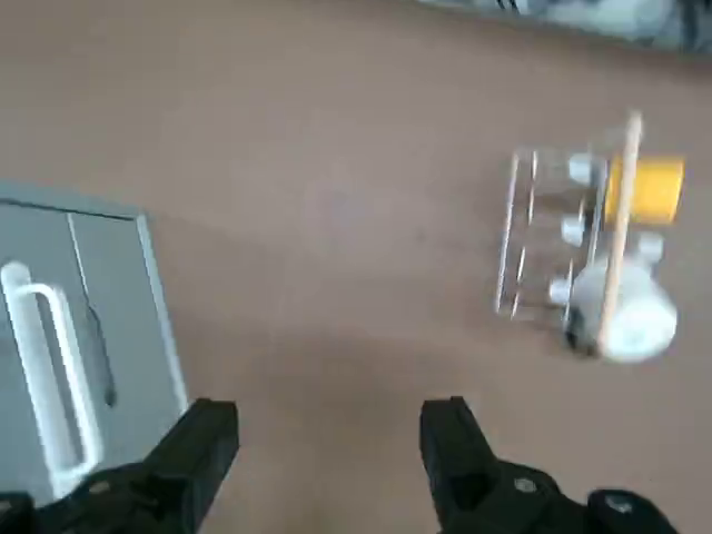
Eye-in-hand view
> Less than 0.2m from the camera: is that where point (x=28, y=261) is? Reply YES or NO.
NO.
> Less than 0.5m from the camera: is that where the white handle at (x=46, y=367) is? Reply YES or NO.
YES.
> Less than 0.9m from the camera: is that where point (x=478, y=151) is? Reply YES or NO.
YES.
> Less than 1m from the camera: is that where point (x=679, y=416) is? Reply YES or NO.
YES.
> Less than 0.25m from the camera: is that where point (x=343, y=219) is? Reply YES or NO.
NO.
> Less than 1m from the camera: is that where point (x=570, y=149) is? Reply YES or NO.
YES.
